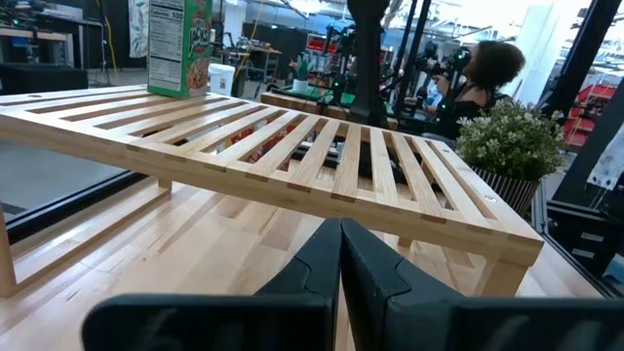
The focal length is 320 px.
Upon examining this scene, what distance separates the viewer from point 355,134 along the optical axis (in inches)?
14.04

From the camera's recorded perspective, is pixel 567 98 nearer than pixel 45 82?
Yes

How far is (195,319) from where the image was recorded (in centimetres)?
3.5

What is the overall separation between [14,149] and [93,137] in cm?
308.0

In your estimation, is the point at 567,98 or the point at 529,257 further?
the point at 567,98

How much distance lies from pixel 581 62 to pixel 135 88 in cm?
79.5

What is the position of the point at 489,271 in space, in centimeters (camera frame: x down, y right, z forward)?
(5.8, 10.9, 19.3)

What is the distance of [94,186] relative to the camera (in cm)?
46.3

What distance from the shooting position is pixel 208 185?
20.5 cm

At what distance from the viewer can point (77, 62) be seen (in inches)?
143.38

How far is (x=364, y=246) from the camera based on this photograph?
3.20 inches

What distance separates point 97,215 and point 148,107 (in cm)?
20.9

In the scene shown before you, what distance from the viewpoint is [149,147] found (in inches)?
8.02

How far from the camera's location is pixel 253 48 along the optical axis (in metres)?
4.072

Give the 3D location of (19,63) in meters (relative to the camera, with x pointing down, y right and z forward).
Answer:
(-0.940, -2.433, 2.576)

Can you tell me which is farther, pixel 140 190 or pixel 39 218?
pixel 140 190

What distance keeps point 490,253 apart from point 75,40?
184.17 inches

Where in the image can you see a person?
(479, 72)
